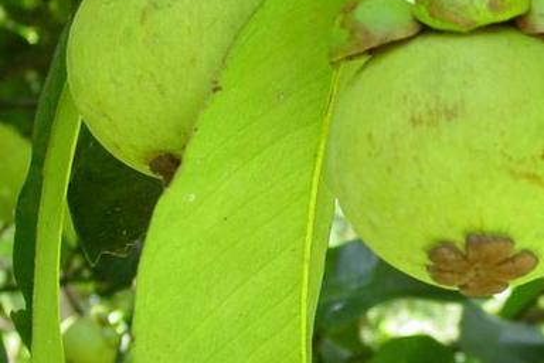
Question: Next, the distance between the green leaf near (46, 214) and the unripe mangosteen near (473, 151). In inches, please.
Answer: 5.6

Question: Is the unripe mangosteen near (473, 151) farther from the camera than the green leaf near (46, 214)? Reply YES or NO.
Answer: NO

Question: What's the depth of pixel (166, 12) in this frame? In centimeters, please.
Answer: 42.9

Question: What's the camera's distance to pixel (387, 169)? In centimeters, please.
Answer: 38.8

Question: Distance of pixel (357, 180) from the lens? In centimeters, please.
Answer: 39.5

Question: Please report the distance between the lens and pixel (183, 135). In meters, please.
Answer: 0.433

